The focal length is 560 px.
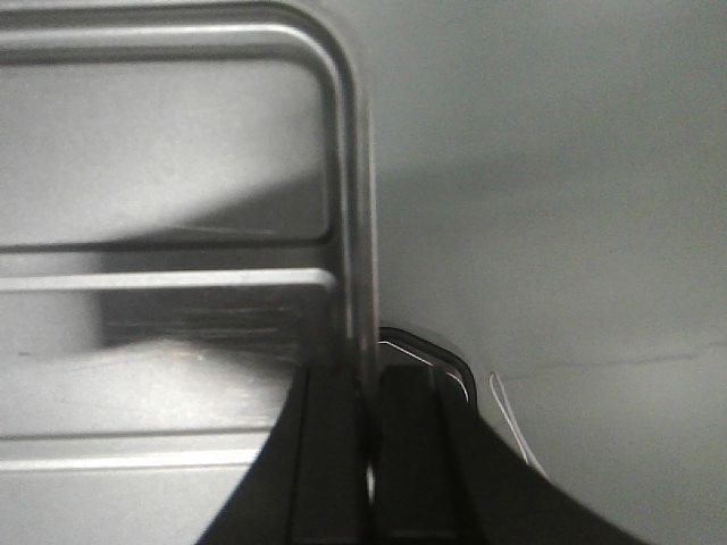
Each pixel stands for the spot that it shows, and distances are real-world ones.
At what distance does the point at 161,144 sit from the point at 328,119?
0.04m

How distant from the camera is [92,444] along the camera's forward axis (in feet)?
0.53

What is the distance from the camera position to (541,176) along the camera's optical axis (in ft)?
2.97

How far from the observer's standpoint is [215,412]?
15.7 centimetres

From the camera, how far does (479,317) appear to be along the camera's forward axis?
39.46 inches

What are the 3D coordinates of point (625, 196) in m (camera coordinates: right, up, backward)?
(0.443, 0.098, -0.954)

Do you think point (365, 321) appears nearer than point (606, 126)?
Yes

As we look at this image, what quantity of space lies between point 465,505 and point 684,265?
108.2 centimetres

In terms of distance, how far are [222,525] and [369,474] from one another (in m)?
0.03

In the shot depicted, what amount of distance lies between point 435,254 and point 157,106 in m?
0.88

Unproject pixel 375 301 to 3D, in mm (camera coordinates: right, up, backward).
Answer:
(3, -10, -121)

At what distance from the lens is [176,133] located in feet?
0.43

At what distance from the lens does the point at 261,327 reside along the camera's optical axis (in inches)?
5.83

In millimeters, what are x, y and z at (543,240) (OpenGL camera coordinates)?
(305, 25, -949)

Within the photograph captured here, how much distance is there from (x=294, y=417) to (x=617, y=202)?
0.97 meters

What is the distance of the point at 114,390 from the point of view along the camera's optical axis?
0.15 meters

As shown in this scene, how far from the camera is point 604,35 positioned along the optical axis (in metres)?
0.91

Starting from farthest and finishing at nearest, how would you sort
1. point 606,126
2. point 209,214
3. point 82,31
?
point 606,126 → point 209,214 → point 82,31

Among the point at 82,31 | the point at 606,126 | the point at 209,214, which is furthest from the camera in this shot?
the point at 606,126

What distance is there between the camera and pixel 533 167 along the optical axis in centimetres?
90.3

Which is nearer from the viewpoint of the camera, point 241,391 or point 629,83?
point 241,391

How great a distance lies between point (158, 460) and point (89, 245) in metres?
0.07

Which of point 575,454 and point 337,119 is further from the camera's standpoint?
point 575,454
